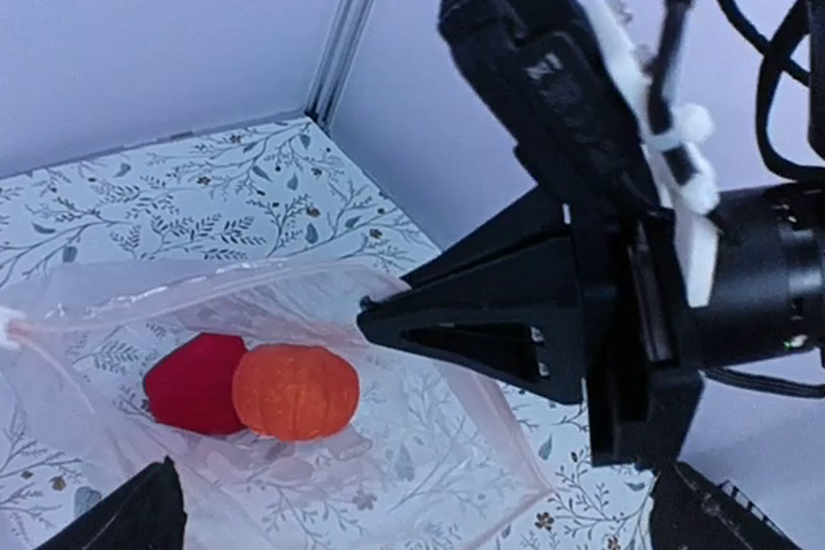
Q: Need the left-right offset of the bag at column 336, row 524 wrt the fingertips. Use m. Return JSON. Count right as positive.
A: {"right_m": -0.060}
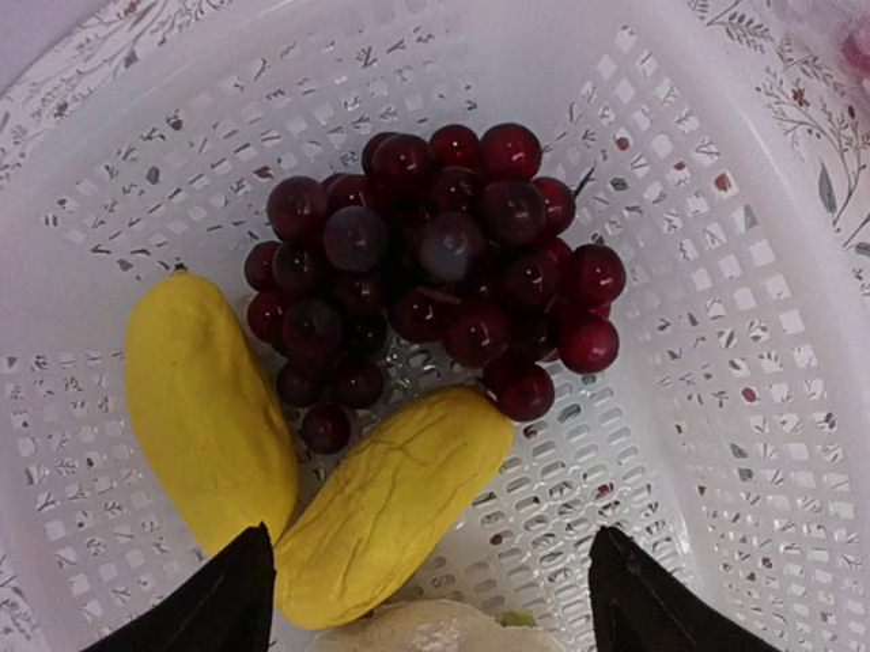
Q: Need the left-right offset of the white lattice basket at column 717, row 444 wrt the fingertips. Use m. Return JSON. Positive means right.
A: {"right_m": 0.107}
